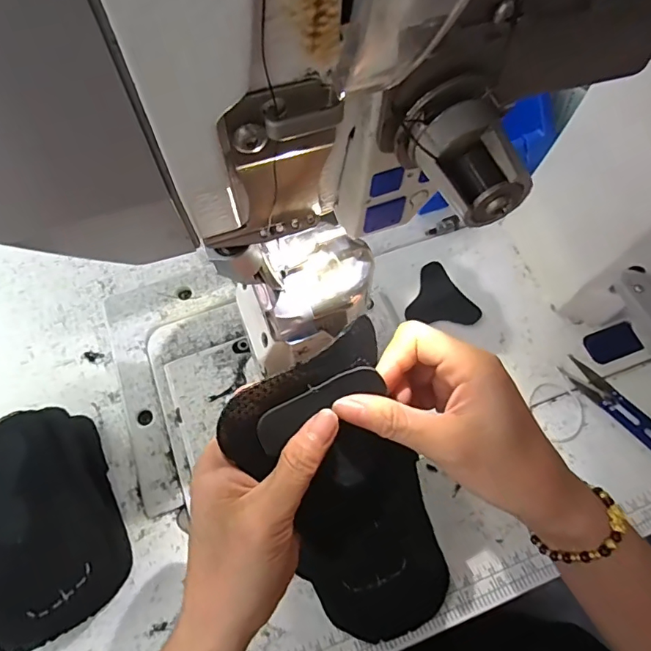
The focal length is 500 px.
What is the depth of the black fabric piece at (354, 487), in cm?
29.1
